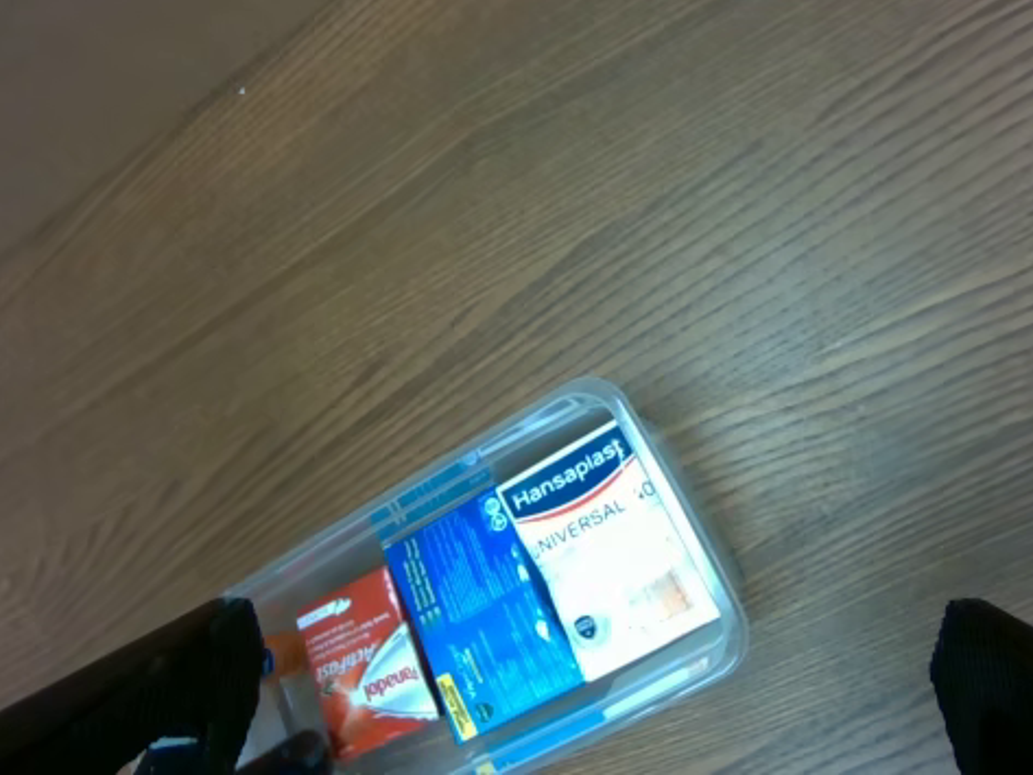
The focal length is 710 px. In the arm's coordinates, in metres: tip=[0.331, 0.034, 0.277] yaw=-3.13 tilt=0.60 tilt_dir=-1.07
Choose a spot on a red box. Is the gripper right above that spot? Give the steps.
Red box: pixel (363, 658)
Spot straight below the gripper: (761, 498)
Error right in the image ≈ -0.215 m
Error up in the image ≈ -0.093 m
Image right, in the arm's axes = (cos(yaw), sin(yaw)) = (cos(-3.13), sin(-3.13)) = (-1.000, -0.012)
Image up, in the arm's axes = (-sin(yaw), cos(yaw)) = (0.012, -1.000)
Move = error right × image right + error up × image up = -0.215 × (-1.000, -0.012) + (-0.093) × (0.012, -1.000) = (0.214, 0.096) m
Target = tip + move = (0.331, 0.034) + (0.214, 0.096) = (0.545, 0.130) m
Distance to move = √(0.214² + 0.096²) = 0.235 m
Lined up (within 0.02 m)? 0.235 ≥ 0.02, so no
